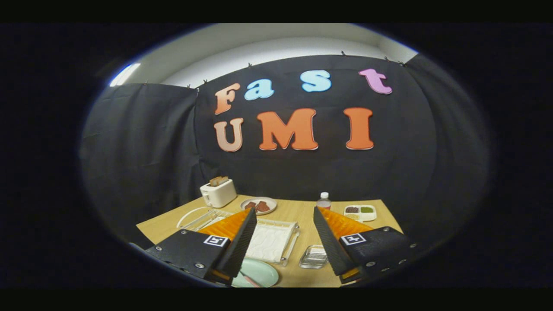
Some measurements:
**Which is nearer to the camera, would you say: the spot at (252, 109) or the spot at (220, 233)?**
The spot at (220, 233)

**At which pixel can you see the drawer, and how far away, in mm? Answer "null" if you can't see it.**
null

**Give the pixel coordinates of a wooden table. Answer "null" if you can't see it.**
(298, 211)

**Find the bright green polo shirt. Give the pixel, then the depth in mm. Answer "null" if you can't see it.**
null

